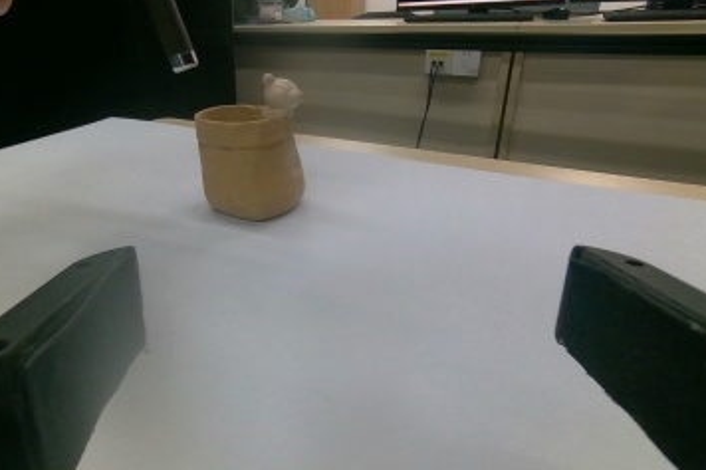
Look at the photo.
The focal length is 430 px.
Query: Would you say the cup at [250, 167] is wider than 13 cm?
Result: no
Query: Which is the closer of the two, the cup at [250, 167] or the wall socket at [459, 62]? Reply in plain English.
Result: Going with the cup.
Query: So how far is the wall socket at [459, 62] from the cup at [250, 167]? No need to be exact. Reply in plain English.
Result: Looks like 125 cm.
